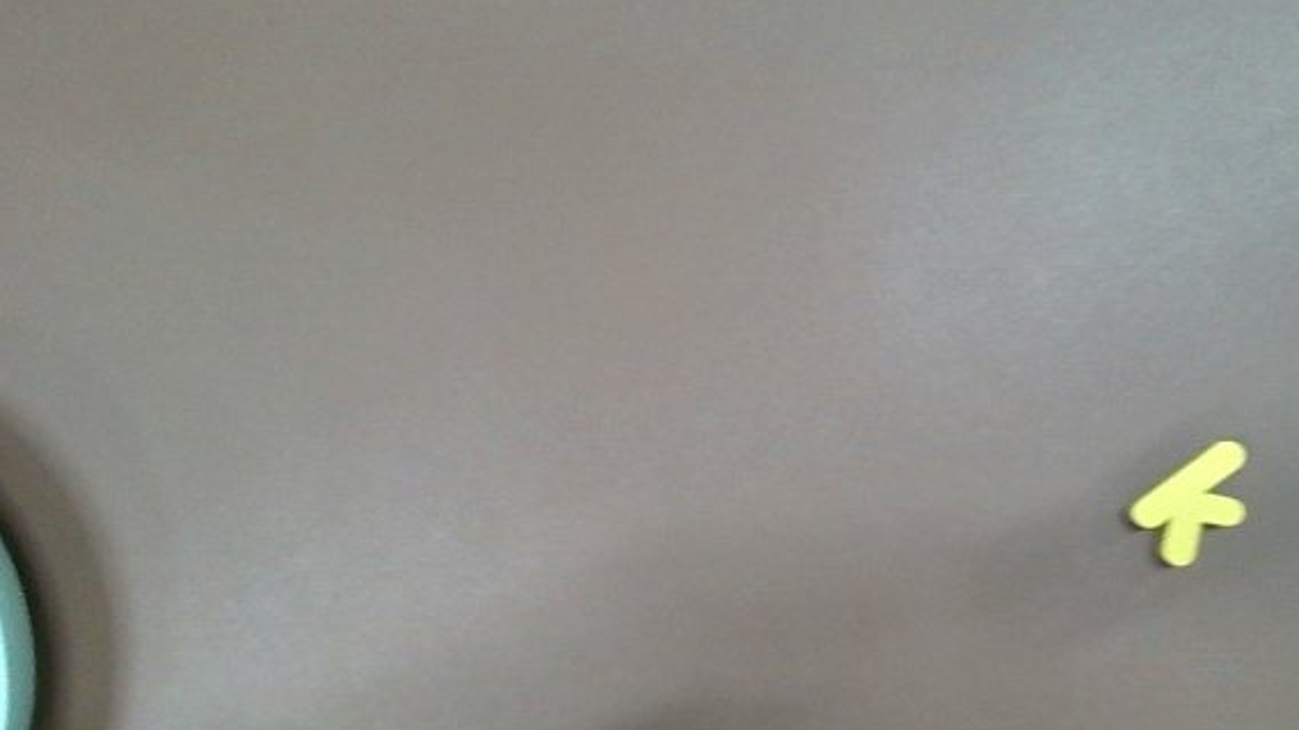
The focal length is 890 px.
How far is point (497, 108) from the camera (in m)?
0.283
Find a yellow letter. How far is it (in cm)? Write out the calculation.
Pixel: (1190, 506)
Edges: (1176, 471), (1222, 528)
Size in pixels = √((1222 - 1176)² + (528 - 471)²) = 73 px
Real size ≈ 2.0 cm
Depth = focal length × real size / size in pixels = 890 × 2.0 / 73 = 24.4 cm
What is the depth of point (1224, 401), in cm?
24.8
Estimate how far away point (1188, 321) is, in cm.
24.8
